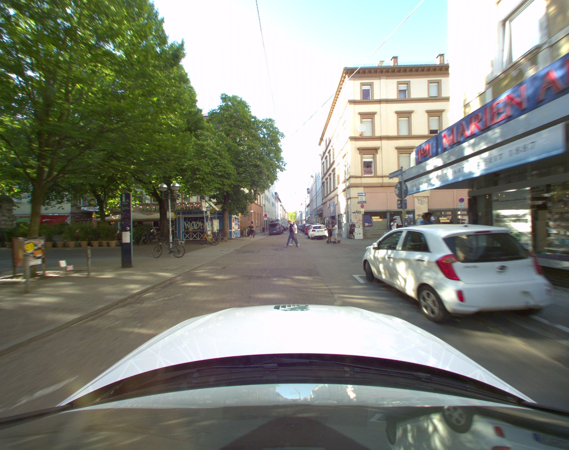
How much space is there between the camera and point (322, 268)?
286 inches

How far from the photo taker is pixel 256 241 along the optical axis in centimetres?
1914

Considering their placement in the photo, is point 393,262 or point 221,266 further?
point 221,266

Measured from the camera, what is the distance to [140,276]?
264 inches

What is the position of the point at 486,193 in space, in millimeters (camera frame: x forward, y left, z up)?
(6559, -6095, 910)

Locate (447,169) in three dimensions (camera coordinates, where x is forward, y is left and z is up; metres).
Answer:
(5.65, -4.22, 1.43)

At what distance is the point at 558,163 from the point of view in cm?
592

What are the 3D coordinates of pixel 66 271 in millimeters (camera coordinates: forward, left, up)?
(7311, 7624, -1620)

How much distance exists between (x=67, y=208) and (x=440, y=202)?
51031 millimetres

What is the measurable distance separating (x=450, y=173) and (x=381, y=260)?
3046 millimetres

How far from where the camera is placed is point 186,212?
20654 mm

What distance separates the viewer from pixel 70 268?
803 cm

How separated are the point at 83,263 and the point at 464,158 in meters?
14.5

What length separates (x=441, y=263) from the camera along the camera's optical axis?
326 cm

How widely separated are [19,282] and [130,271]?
2518 mm

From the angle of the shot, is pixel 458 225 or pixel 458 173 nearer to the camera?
pixel 458 225

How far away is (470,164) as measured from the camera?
4903 mm

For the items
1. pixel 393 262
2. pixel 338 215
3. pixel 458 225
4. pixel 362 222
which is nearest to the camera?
pixel 458 225

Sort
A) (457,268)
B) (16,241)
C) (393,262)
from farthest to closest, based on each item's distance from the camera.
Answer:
(16,241) > (393,262) > (457,268)

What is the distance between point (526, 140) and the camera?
373cm

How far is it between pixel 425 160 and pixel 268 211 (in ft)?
157

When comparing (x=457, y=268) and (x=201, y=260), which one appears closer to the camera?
(x=457, y=268)

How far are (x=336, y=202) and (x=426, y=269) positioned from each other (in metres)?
23.8
